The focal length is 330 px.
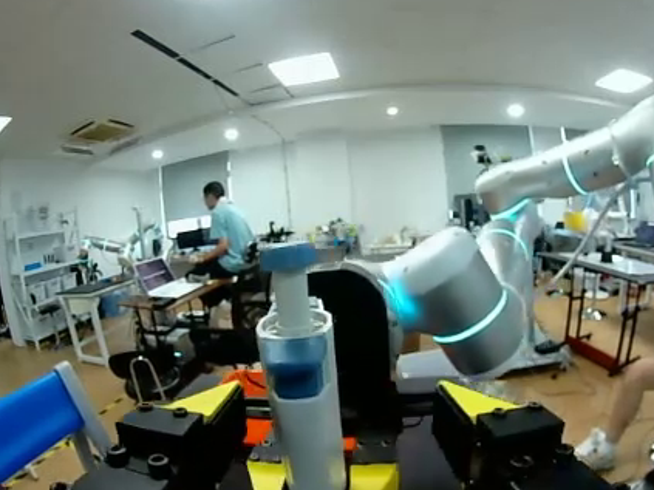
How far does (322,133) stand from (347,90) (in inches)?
66.73

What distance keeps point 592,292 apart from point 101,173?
744.4 centimetres

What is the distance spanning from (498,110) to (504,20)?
2.528m

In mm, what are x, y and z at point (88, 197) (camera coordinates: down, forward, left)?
(-833, 4256, 3846)

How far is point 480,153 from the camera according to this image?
2058 millimetres

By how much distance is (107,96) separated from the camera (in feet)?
8.157

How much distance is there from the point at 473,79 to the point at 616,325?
3.092m

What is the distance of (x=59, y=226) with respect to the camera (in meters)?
3.629

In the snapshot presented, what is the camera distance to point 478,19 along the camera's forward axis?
1.928 m

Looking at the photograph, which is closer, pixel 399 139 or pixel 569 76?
pixel 569 76

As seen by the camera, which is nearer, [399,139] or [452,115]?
[452,115]

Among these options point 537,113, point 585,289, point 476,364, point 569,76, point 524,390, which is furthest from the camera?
point 537,113

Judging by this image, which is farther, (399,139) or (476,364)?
(399,139)

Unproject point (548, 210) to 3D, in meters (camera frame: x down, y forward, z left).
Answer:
(-0.645, 4.736, -3.803)

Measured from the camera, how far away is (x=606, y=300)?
283.7 centimetres

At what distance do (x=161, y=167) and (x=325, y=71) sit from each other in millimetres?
4412

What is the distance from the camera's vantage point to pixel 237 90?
3.246m

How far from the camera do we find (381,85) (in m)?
3.530

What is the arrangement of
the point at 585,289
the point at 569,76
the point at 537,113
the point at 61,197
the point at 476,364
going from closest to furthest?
the point at 476,364, the point at 585,289, the point at 569,76, the point at 61,197, the point at 537,113

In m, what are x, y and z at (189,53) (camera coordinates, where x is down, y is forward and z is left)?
(-1.595, 2.205, 1.138)

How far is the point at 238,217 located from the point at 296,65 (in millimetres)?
1525

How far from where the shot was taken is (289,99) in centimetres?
370.0

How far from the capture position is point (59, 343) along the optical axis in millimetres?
2975
